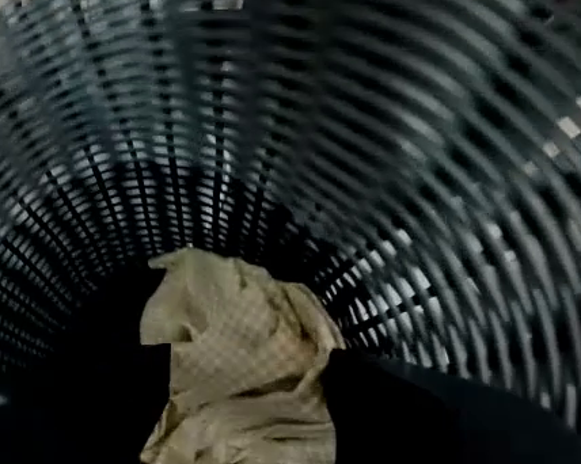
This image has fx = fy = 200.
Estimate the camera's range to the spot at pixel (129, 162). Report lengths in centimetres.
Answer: 13.4 centimetres
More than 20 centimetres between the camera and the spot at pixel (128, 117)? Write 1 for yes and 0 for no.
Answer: 0
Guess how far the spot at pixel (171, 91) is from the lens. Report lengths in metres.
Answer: 0.100 metres
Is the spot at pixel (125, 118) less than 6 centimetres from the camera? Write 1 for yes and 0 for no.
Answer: 0
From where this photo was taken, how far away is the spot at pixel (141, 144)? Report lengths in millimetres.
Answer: 127 millimetres
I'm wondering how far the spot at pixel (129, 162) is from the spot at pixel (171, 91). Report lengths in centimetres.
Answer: 7.5 centimetres
